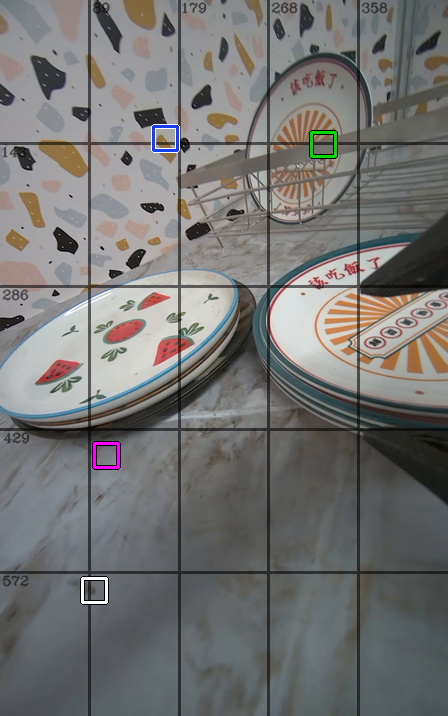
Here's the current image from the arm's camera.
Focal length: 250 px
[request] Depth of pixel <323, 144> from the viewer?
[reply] 22.8 cm
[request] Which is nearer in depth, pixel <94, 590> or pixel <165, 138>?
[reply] pixel <94, 590>
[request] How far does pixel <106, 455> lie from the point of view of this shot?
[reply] 17.7 cm
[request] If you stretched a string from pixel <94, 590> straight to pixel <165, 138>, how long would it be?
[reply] 64.1 cm
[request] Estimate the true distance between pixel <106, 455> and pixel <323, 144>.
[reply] 31.3 cm
